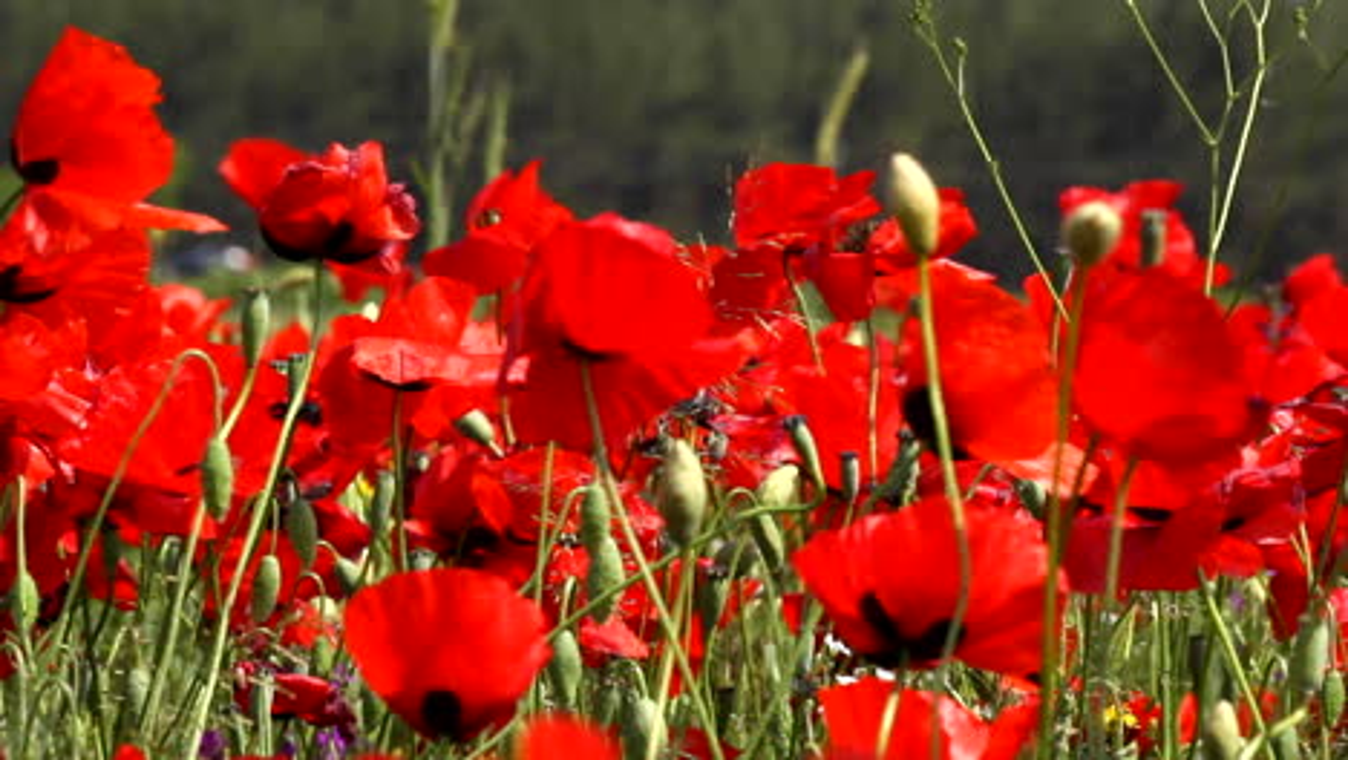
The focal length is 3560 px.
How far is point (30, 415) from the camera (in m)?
1.030
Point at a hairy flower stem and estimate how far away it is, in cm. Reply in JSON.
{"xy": [946, 456], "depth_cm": 75.6}
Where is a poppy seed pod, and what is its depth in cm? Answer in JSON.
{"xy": [681, 490], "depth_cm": 81.2}
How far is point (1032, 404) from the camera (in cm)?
83.7
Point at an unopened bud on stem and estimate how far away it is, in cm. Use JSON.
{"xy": [914, 202], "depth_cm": 75.0}
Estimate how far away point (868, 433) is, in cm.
104.1
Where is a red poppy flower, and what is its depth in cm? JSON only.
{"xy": [923, 585], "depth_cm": 81.3}
